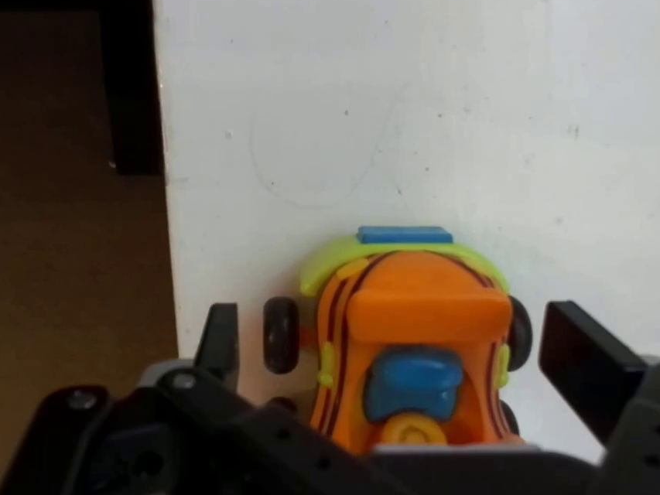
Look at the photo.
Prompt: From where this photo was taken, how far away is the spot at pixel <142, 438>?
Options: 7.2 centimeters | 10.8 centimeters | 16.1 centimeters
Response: 10.8 centimeters

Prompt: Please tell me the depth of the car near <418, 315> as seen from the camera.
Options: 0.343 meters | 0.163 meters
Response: 0.163 meters

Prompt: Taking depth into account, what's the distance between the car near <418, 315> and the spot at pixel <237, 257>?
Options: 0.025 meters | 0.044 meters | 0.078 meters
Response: 0.078 meters

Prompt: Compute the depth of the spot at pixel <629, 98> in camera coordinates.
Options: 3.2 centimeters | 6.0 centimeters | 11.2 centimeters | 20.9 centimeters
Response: 20.9 centimeters

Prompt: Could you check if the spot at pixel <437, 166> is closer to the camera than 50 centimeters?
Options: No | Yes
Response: Yes

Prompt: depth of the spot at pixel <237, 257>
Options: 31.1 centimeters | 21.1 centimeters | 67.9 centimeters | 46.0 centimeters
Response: 21.1 centimeters

